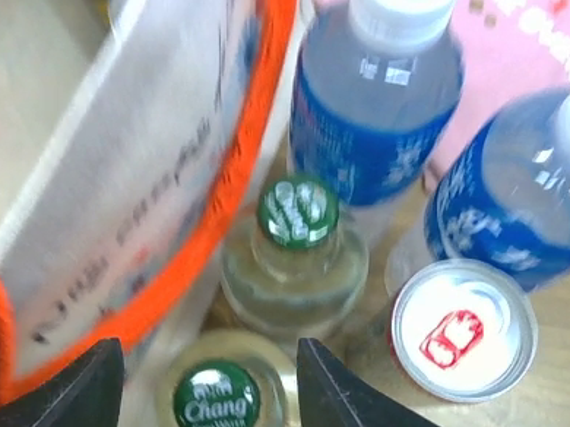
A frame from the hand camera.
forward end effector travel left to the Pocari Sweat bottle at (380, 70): 9.0 centimetres
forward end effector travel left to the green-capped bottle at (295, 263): 5.2 centimetres
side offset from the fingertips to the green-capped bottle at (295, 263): right by 2.9 centimetres
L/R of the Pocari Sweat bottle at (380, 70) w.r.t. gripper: right
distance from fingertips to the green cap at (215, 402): 3.1 centimetres
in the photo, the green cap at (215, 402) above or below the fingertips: below
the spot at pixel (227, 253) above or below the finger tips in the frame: above
